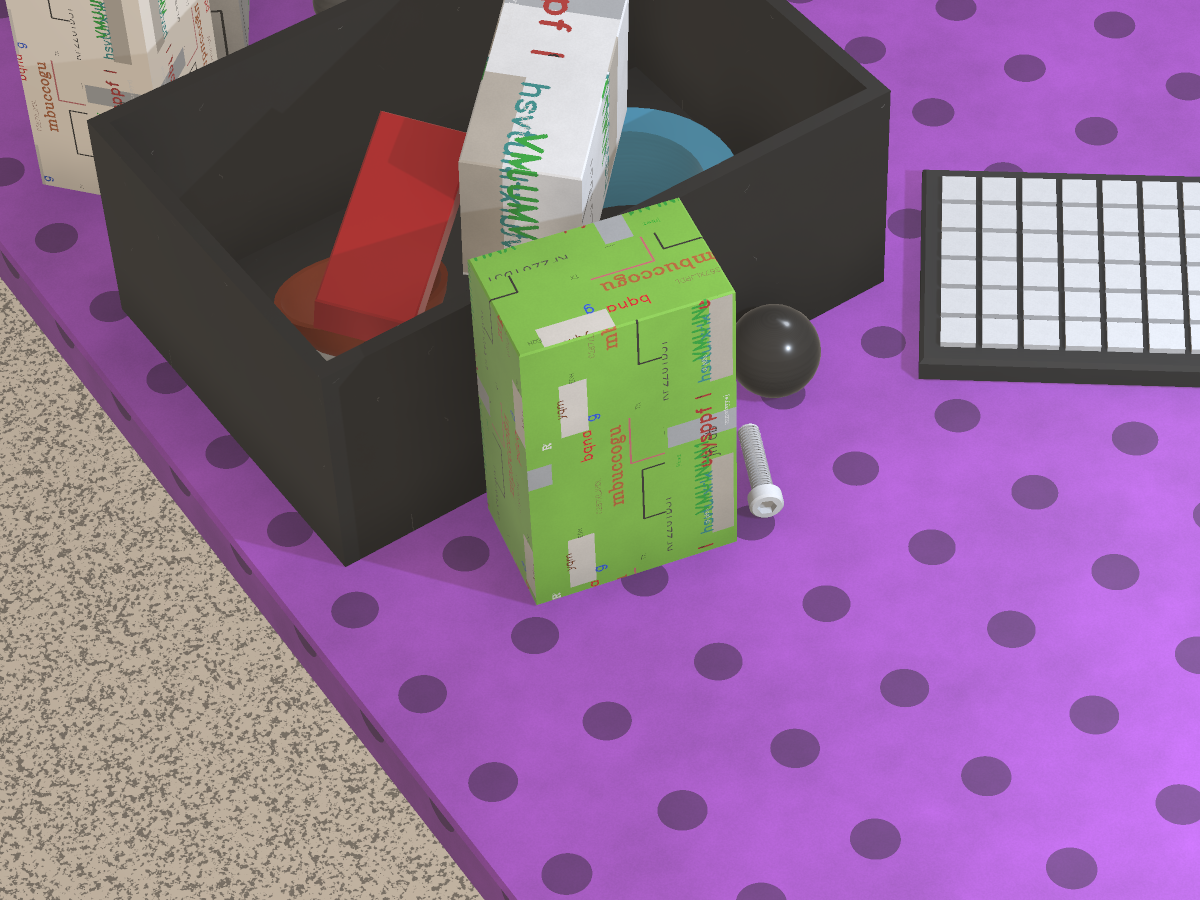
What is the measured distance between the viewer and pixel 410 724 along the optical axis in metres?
1.503

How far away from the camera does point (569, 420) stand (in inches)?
57.82

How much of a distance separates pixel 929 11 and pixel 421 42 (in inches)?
11.21

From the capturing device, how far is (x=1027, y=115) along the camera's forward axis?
1749 millimetres

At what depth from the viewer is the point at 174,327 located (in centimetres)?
161.9

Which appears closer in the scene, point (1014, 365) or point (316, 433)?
point (316, 433)

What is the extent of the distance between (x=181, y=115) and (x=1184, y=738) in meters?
0.529

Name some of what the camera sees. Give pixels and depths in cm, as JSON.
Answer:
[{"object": "ball", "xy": [776, 351], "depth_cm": 159.4}]

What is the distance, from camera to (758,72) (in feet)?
5.477

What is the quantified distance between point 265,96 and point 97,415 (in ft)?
3.277

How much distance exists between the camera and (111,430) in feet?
8.503

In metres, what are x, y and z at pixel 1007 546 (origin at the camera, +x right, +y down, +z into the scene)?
(0.179, 0.042, 1.560)

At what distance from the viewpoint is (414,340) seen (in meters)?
1.496

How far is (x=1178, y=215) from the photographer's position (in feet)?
5.505

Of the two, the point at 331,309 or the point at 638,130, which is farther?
the point at 638,130

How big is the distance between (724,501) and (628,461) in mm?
62

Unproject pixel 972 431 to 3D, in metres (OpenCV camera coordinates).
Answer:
(0.169, -0.008, 1.607)
